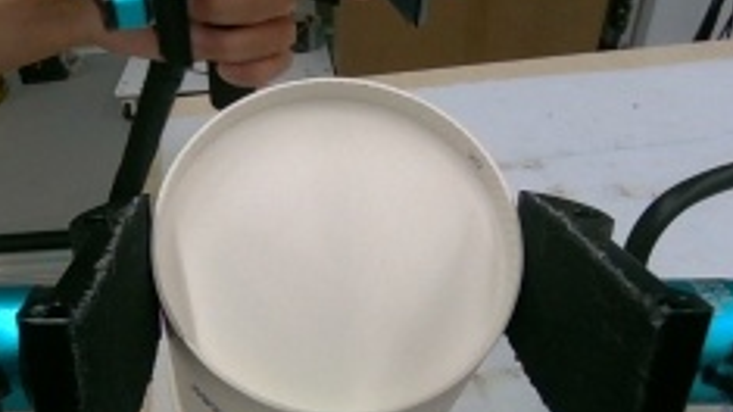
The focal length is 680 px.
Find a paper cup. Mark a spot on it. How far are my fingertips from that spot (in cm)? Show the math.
Where the fingertips would meet: pixel (333, 323), depth ~ 11.2 cm
Paper cup: pixel (338, 260), depth ~ 10.9 cm
Forward = object depth - fingertip depth = 10.9 - 11.2 = -0.3 cm
Right of the fingertips ~ 0.1 cm
Down from the fingertips ~ -1.0 cm
Straight-line distance = sqrt(forward**2 + right**2 + down**2) = sqrt((-0.3)**2 + 0.1**2 + (-1.0)**2) = 1.0 cm
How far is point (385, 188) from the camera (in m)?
0.116
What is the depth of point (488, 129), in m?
0.486
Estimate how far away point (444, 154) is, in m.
0.119
